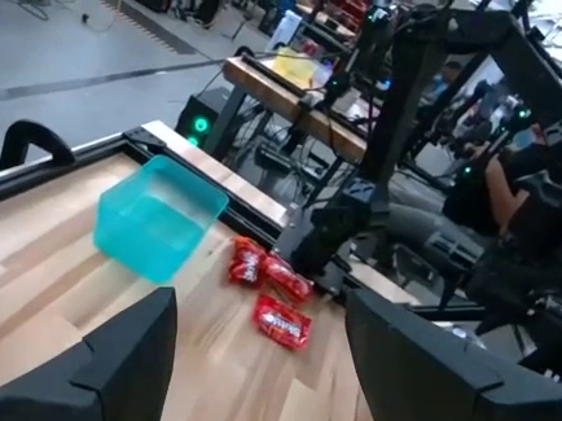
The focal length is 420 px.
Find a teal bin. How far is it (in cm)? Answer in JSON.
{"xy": [163, 206], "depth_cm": 65.3}
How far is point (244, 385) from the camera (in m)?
0.470
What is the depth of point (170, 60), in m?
4.292
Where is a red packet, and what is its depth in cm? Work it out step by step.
Position in the image: (284, 324)
Endpoints: (255, 310), (307, 336)
Size in pixels = sqrt((307 - 255)^2 + (336 - 310)^2) = 58 px
True size ≈ 8.0 cm
Depth = focal length * true size / size in pixels = 420 * 8.0 / 58 = 57.9 cm
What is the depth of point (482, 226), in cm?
181.3
